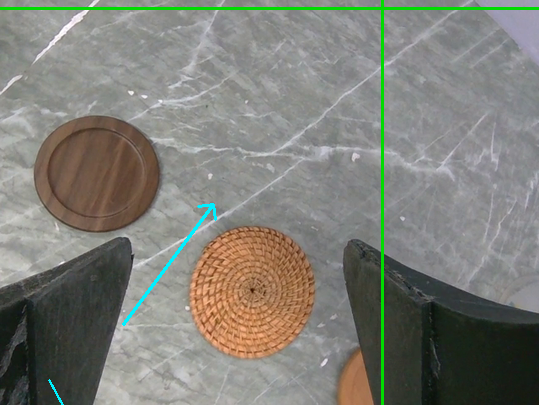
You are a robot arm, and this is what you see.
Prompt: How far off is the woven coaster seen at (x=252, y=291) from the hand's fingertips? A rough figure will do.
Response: The distance from the fingertips to the woven coaster seen at (x=252, y=291) is 163 mm.

